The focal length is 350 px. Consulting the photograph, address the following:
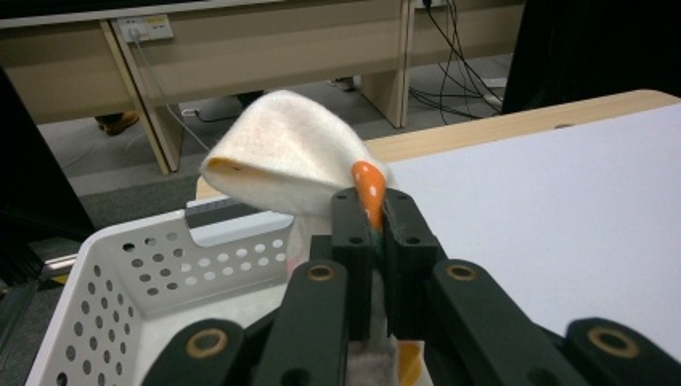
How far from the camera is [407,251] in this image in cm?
7.7

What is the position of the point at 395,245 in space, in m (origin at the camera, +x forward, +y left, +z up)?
(0.079, -0.013, -0.012)

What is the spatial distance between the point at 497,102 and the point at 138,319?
2077 millimetres

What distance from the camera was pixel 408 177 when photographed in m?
0.420

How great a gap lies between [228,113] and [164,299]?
84.91 inches

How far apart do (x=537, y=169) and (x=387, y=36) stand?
141.3cm

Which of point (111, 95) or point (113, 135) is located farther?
point (113, 135)

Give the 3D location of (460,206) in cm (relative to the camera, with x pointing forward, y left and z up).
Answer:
(37.4, -12.8, -1.4)

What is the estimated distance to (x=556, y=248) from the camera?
0.319 metres

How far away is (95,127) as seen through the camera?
7.240ft

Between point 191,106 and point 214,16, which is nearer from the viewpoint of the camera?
point 214,16

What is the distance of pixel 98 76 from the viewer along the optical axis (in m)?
1.397

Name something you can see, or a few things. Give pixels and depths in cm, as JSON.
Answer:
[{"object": "cloth", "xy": [281, 156], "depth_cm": 13.4}]

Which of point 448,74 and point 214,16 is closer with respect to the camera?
point 214,16

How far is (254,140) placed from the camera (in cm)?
13.6

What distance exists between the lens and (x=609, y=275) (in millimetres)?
293

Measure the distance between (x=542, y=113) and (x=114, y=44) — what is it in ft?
4.895

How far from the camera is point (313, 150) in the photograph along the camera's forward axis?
0.140m
